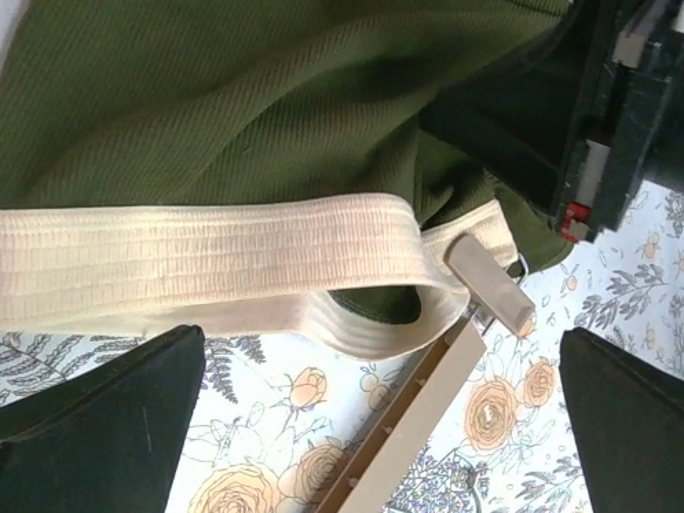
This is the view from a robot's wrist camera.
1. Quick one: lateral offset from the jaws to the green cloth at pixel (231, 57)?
Something like 5.9 centimetres left.
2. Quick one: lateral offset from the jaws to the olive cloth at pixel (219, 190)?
Something like 6.0 centimetres left.
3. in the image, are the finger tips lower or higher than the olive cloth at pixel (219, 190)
The finger tips are lower in the image.
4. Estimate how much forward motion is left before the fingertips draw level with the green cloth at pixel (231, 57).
12.5 centimetres from the fingertips.
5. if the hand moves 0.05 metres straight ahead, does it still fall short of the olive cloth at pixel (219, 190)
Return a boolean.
true
